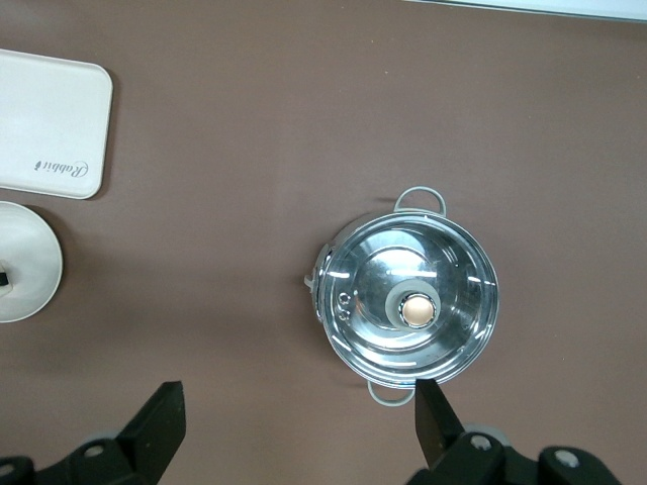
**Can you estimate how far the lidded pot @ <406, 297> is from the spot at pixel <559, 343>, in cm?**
Approx. 36.6 cm

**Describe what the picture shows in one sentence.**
A shiny metal pot with a clear lid sits on a brown surface, with a white rectangular item and a white round item at the left and black gripper fingers at the bottom edge.

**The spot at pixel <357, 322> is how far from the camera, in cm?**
Approx. 57.1 cm

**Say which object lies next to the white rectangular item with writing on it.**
A white round object with a black knob

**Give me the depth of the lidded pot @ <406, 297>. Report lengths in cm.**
Approx. 48.6 cm

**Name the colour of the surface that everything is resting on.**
Brown

